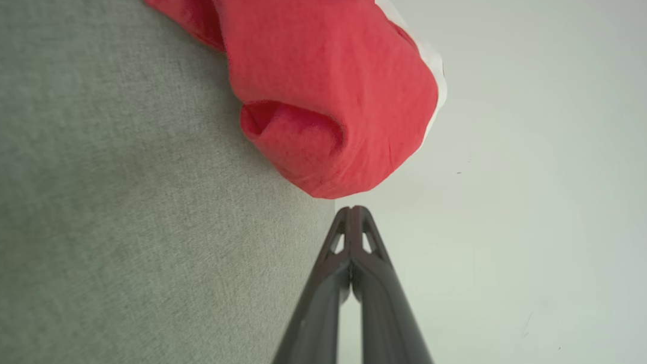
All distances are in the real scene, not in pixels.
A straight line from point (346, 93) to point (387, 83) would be 1.1 in long.
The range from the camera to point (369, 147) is 4.8 in.
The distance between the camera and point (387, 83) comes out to 4.8 in.
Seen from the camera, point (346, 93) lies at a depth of 4.1 in.
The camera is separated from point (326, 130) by 4.2 in.
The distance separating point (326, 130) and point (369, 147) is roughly 1.0 in.
